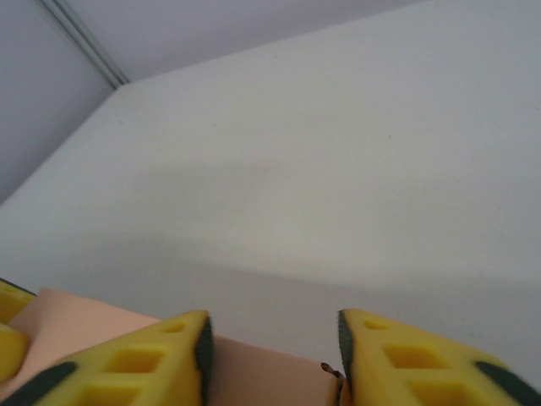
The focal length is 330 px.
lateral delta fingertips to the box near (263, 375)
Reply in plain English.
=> The lateral shift required before the jaws line up with the box near (263, 375) is 3 mm left.
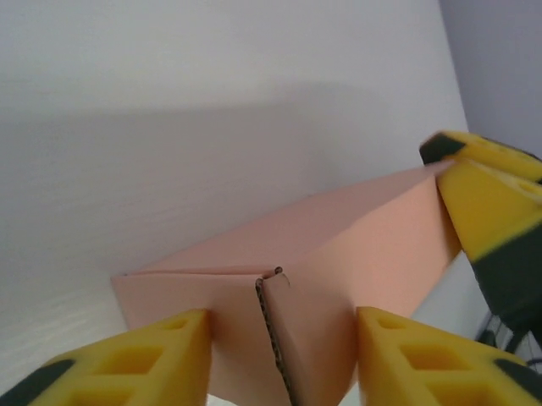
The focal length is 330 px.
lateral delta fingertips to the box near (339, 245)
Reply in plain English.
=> The lateral shift required before the jaws line up with the box near (339, 245) is 18 mm right.
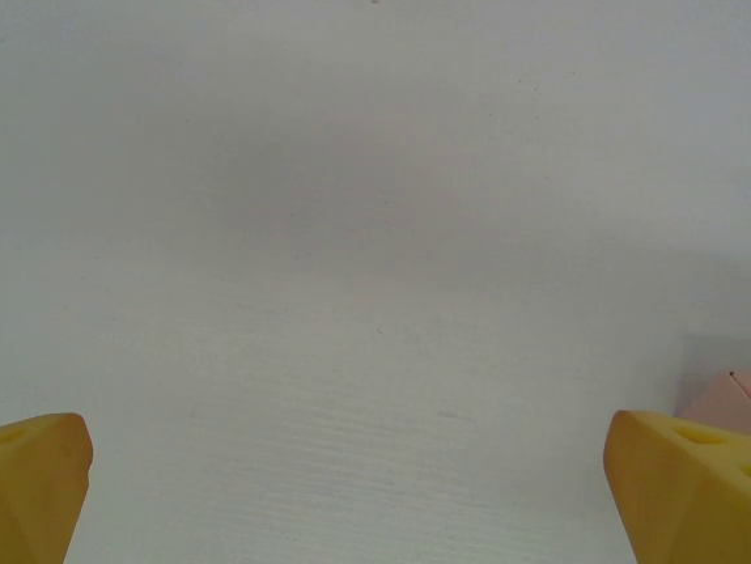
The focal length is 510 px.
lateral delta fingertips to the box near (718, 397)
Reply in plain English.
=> The lateral shift required before the jaws line up with the box near (718, 397) is 186 mm right.
